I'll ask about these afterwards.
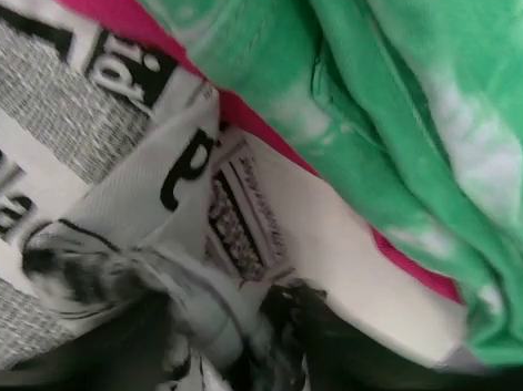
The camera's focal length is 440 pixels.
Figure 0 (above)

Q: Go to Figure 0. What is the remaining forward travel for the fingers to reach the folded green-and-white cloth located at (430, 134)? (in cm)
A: 2.0 cm
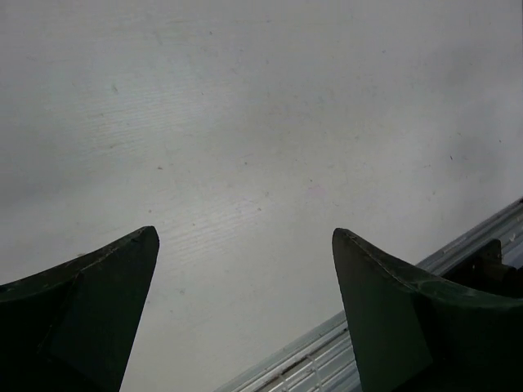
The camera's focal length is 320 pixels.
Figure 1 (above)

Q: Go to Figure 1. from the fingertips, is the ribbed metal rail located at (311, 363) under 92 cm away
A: yep
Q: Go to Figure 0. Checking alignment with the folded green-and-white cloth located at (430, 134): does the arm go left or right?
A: right
